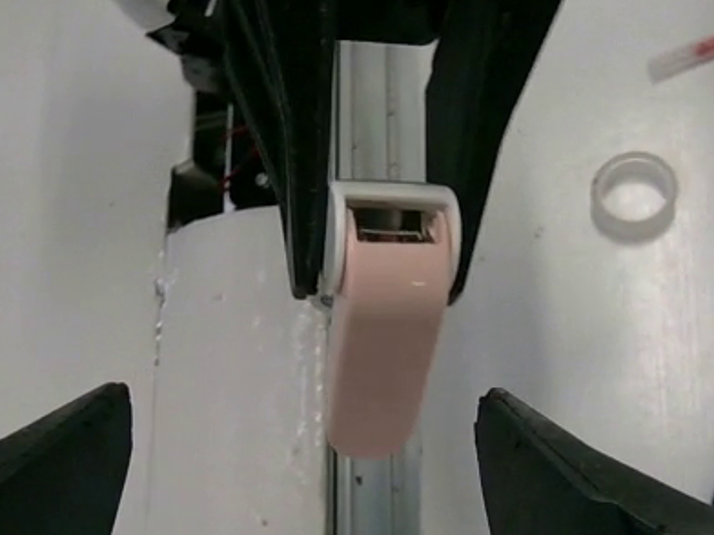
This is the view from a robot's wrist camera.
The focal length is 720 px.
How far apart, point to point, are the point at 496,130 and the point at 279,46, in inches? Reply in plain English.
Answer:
The distance from the point at 496,130 to the point at 279,46 is 1.9 inches.
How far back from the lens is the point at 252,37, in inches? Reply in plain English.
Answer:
The z-distance from the camera to the point at 252,37 is 7.0 inches.
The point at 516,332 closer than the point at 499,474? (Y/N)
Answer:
N
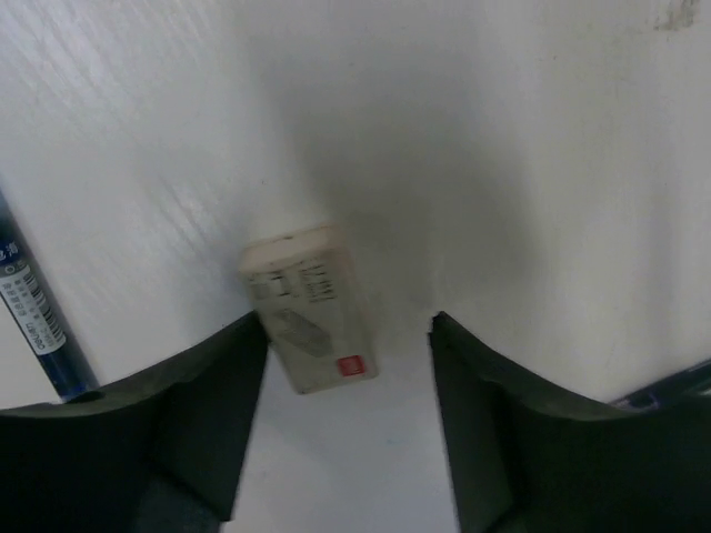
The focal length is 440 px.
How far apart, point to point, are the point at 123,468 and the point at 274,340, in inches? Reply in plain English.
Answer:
The distance from the point at 123,468 to the point at 274,340 is 3.0 inches.
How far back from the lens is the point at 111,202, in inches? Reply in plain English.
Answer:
The z-distance from the camera to the point at 111,202 is 4.8 inches.
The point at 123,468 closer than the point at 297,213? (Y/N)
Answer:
Y
